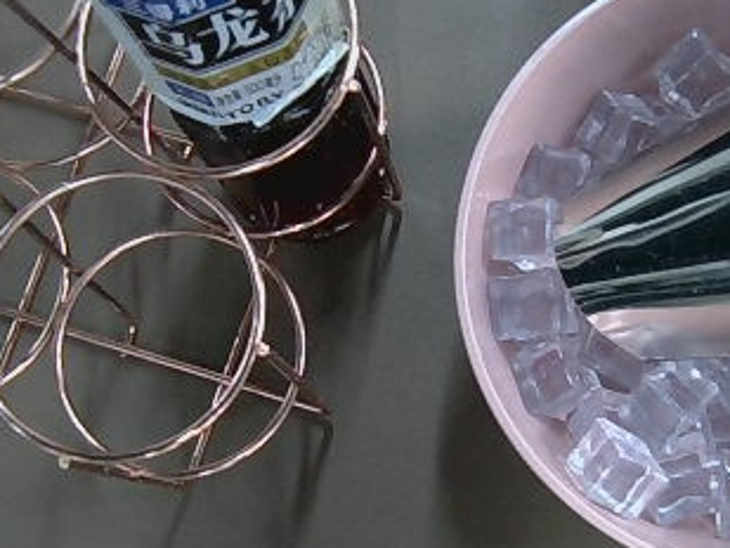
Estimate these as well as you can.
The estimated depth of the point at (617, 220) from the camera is 34cm.
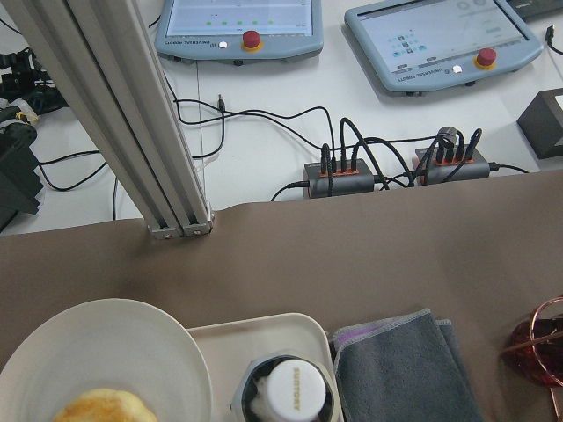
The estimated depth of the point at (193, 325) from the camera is 42cm.
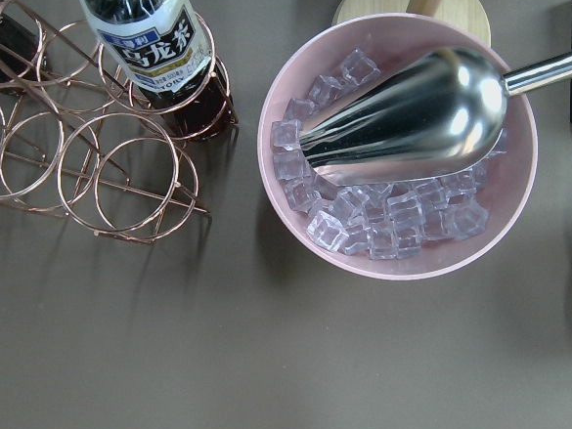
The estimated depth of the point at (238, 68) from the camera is 44cm.
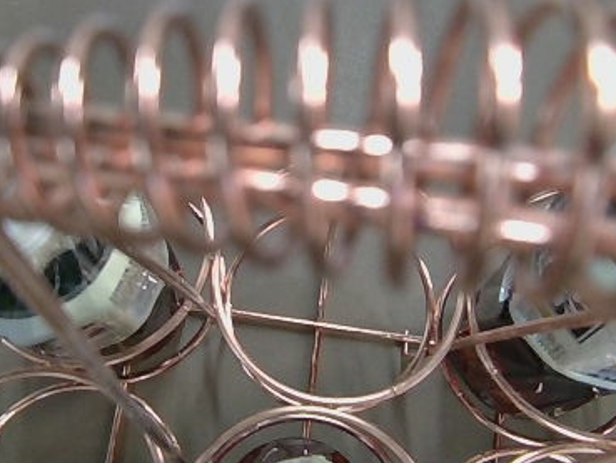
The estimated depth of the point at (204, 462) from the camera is 24cm.
